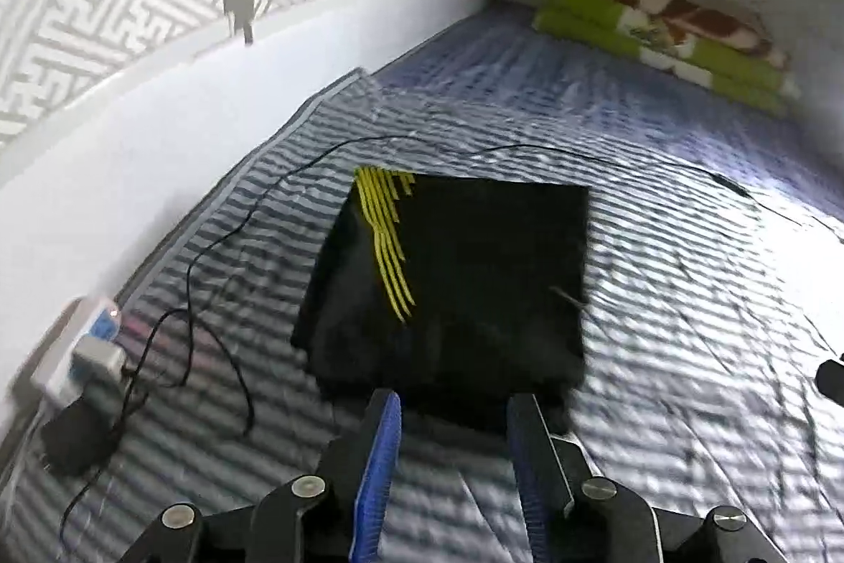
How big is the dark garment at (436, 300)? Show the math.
Actual size ≈ 21.3 cm
Edges: (307, 289), (580, 313)
Size in the image = √((580 − 307)² + (313 − 289)²) = 274 px
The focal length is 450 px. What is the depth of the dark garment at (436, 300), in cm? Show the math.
Depth = focal length × actual size ÷ size in the image = 450 × 21.3 ÷ 274 = 35.0 cm
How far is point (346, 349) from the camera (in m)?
0.305
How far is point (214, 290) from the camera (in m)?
0.399
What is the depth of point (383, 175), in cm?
44.0
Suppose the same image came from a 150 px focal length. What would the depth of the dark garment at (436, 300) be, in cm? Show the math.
Depth = focal length × actual size ÷ size in the image = 150 × 21.3 ÷ 274 = 11.7 cm
